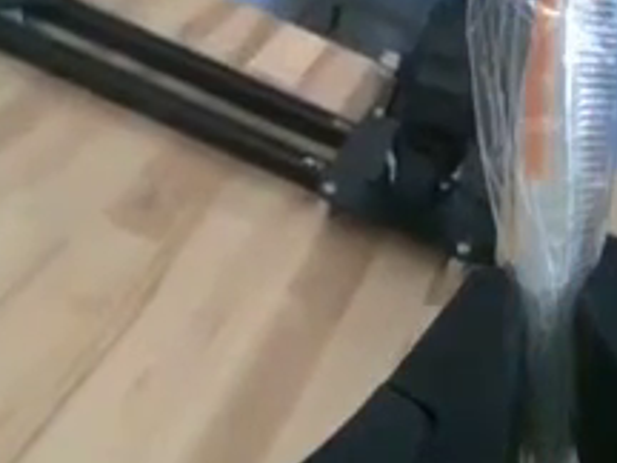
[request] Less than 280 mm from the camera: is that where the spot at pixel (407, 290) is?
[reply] No.
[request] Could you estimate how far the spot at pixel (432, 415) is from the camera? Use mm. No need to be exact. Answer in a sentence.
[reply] The camera depth at the spot at pixel (432, 415) is 70 mm.
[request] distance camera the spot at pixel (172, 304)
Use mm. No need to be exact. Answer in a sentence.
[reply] The spot at pixel (172, 304) is at a depth of 614 mm.
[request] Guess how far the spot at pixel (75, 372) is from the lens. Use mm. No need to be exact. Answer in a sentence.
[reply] The spot at pixel (75, 372) sits 567 mm from the camera.
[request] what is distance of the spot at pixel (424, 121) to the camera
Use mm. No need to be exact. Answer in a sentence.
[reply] Relative to the camera, the spot at pixel (424, 121) sits at a depth of 623 mm.
